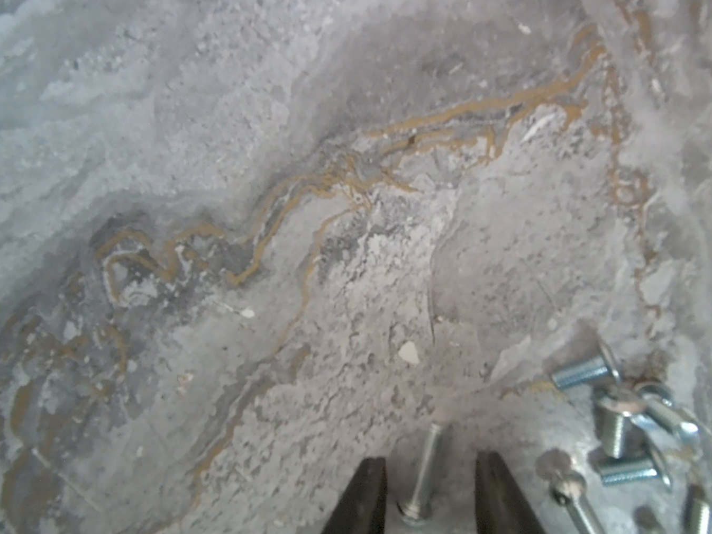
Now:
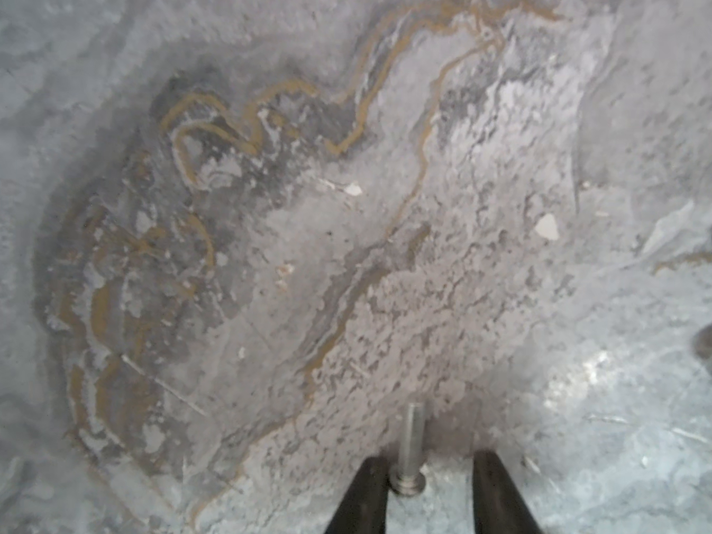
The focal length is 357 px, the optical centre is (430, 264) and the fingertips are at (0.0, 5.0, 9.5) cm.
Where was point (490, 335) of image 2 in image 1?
[360, 446]
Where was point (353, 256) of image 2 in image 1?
[243, 369]
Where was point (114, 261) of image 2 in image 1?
[40, 362]
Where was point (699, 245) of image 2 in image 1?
[538, 374]
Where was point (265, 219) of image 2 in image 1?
[172, 334]
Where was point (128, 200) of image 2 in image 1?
[60, 311]
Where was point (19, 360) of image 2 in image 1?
out of view
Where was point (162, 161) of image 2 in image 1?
[93, 281]
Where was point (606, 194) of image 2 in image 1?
[457, 327]
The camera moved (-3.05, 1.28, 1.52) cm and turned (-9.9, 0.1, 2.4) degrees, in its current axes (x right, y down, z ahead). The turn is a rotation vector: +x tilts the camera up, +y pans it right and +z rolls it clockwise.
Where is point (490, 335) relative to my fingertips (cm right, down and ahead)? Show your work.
Same point in image 1: (360, 446)
Lens distortion: small
Corrected for the turn = (360, 446) rotated by (9.9, -0.1, -2.4) degrees = (370, 376)
Parallax in x = 370 − 490 = -120 px
Pixels from centre = 370 − 430 = -60 px
Depth = (focal length × move right − pixels from centre × move ahead) ÷ parallax = (357 × (-3.05) − (-60) × 1.52) ÷ (-120) = (-1088.85 − (-91.2)) ÷ (-120) = -997.65 ÷ (-120) = 8.3 cm
Right of the camera ≈ 1.4 cm
Down from the camera ≈ 1.5 cm
Offset = (right, down, depth) − fingertips = (1.4, 1.5, 8.3) − (0.0, 5.0, 9.5) = (1.4, -3.5, -1.2) cm
Would the fingertips close on that exact spot? no
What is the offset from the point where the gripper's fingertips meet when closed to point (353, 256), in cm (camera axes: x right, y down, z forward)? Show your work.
Same point in image 1: (243, 369)
Lens distortion: small
Corrected for the turn = (243, 369) rotated by (9.9, -0.1, -2.4) degrees = (252, 312)
Parallax in x = 252 − 353 = -101 px
Pixels from centre = 252 − 430 = -178 px
Depth = (focal length × move right − pixels from centre × move ahead) ÷ parallax = (357 × (-3.05) − (-178) × 1.52) ÷ (-101) = (-1088.85 − (-270.56)) ÷ (-101) = -818.29 ÷ (-101) = 8.1 cm
Right of the camera = (x − centre x) × depth ÷ focal length = (353 − 430) × 8.1 ÷ 357 = -1.7 cm
Down from the camera = (y − centre y) × depth ÷ focal length = (256 − 264) × 8.1 ÷ 357 = -0.2 cm
Offset = (right, down, depth) − fingertips = (-1.7, -0.2, 8.1) − (0.0, 5.0, 9.5) = (-1.7, -5.2, -1.4) cm
Would the fingertips close on that exact spot? no
